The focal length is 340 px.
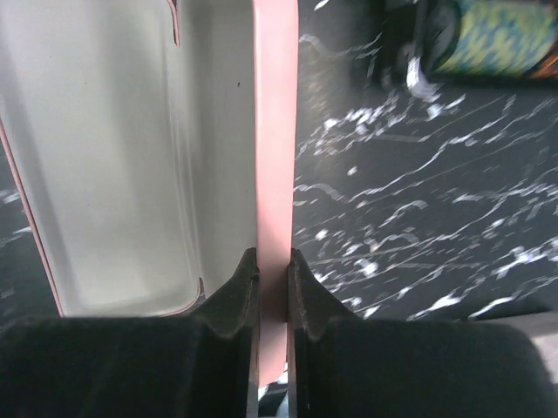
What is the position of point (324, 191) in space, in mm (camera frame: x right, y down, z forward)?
(31, -14, 232)

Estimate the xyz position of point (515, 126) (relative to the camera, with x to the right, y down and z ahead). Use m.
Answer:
(0.190, -0.069, 0.271)

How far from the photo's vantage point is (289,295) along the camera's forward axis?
0.380ft

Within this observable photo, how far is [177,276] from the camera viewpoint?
0.213 meters

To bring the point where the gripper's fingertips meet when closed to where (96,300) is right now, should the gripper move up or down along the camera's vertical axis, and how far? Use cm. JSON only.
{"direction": "down", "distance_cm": 3.3}

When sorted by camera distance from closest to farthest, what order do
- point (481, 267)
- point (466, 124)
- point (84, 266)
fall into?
1. point (84, 266)
2. point (466, 124)
3. point (481, 267)

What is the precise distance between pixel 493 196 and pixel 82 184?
0.308 meters

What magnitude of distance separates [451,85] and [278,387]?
0.830 ft

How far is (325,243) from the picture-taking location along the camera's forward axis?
24.7cm

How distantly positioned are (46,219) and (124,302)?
0.066 metres

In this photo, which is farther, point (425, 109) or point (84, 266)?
point (425, 109)

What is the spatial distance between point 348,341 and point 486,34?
20.4 centimetres

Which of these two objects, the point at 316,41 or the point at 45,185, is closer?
the point at 45,185

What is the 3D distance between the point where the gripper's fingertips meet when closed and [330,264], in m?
0.114

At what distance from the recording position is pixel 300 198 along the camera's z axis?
228 mm

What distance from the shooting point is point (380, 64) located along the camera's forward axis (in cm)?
21.5

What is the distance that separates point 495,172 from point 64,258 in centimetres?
31.9

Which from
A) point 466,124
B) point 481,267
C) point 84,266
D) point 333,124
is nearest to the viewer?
point 84,266

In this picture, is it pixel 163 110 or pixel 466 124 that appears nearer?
pixel 163 110

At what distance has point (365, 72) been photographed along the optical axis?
0.703ft

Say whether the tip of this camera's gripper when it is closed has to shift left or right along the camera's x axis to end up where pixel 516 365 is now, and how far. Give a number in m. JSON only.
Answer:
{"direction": "right", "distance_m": 0.023}

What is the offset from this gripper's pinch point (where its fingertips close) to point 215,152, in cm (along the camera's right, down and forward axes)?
(-3.5, -5.4, 4.7)

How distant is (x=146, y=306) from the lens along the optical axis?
0.703 ft

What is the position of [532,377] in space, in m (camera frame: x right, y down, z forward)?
(0.022, 0.015, 0.030)

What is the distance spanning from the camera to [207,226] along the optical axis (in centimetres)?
20.9

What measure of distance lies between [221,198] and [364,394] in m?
0.175

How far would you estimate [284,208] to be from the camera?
4.51 inches
